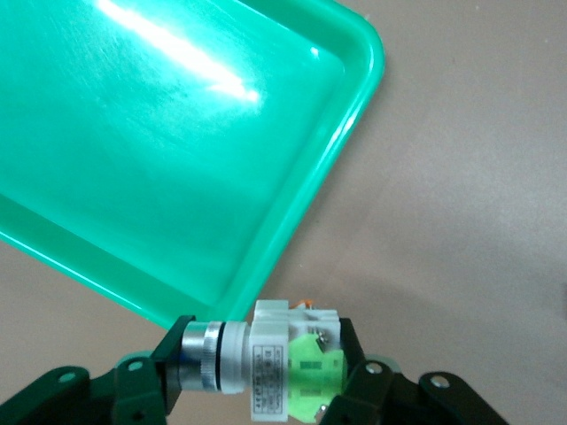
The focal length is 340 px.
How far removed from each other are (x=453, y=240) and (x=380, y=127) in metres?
0.099

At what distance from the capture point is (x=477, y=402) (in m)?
0.096

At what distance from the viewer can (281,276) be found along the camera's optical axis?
0.886 feet

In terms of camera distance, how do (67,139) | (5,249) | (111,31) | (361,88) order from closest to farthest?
1. (361,88)
2. (111,31)
3. (67,139)
4. (5,249)

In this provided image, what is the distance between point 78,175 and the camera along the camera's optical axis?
10.42 inches

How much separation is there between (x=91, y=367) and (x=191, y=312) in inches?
4.85

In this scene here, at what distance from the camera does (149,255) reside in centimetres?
27.5

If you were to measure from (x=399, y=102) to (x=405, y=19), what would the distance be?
0.169 ft

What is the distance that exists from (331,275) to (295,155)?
96mm

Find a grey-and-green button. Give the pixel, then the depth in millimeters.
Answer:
(267,368), 122 millimeters

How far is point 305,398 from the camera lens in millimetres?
125

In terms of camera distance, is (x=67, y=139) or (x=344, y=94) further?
(x=67, y=139)

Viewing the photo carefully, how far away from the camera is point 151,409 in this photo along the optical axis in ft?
0.279

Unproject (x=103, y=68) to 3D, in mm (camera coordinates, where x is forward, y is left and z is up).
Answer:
(244, 131, 106)

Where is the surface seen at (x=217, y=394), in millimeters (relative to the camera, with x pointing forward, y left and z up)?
(302, 61, -158)

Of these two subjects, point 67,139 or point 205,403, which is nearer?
point 67,139

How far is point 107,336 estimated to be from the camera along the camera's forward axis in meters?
0.297

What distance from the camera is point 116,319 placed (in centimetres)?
29.3
